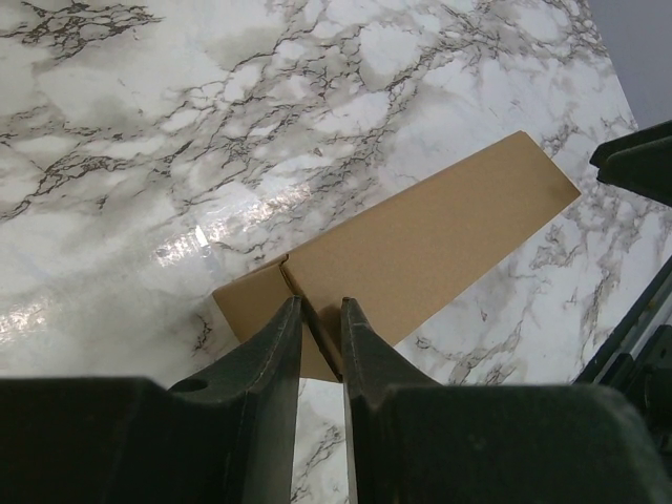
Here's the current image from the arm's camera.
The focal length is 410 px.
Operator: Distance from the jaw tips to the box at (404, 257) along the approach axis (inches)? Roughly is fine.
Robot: 1 in
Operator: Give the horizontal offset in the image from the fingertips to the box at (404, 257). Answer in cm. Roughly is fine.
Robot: right by 3 cm
